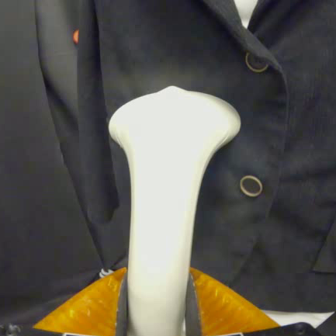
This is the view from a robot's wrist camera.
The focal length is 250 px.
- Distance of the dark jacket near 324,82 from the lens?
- About 16.3 cm
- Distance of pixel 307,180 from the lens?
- About 20.1 cm
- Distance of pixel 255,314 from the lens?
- About 8.6 cm
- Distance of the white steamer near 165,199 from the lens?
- About 13.4 cm
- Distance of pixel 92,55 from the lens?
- About 26.4 cm
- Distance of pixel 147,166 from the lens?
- About 14.4 cm
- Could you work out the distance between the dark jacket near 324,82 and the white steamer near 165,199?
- About 16.6 cm
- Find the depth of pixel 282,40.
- About 16.8 cm
